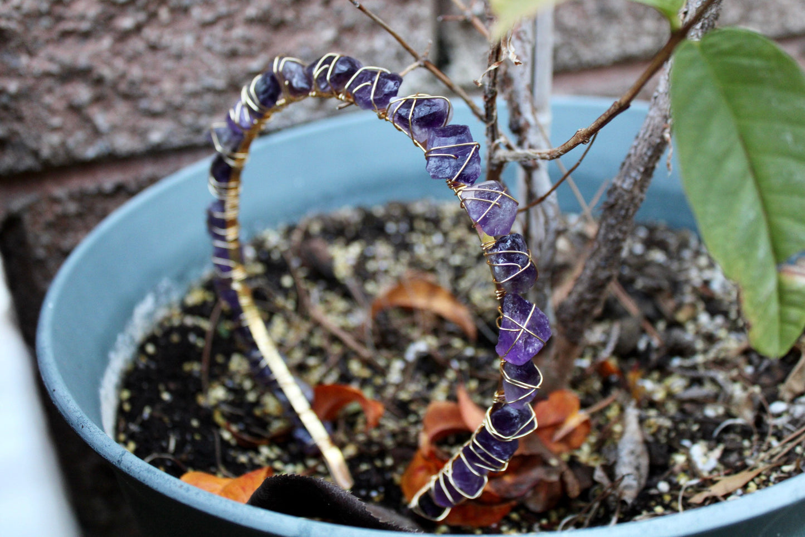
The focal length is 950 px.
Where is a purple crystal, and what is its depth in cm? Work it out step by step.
Position in the image: (521, 330)
Opposite edges: (519, 364), (523, 298)
Size in pixels = sqrt((523 - 519)**2 + (364 - 298)**2) = 66 px
True size ~ 2.0 cm
Depth = focal length * true size / size in pixels = 950 * 2.0 / 66 = 28.8 cm
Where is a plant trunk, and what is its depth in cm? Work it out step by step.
Position in the image: (535, 135)
Opposite edges: (527, 19), (549, 317)
Size in pixels = sqrt((549 - 527)**2 + (317 - 19)**2) = 299 px
True size ~ 10.9 cm
Depth = focal length * true size / size in pixels = 950 * 10.9 / 299 = 34.6 cm
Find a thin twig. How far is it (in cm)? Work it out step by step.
Position in the image: (492, 110)
Opposite edges: (492, 180), (493, 43)
Size in pixels = sqrt((493 - 492)**2 + (180 - 43)**2) = 137 px
True size ~ 4.3 cm
Depth = focal length * true size / size in pixels = 950 * 4.3 / 137 = 29.8 cm
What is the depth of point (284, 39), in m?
0.502
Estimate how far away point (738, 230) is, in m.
0.225
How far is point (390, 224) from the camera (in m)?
0.505
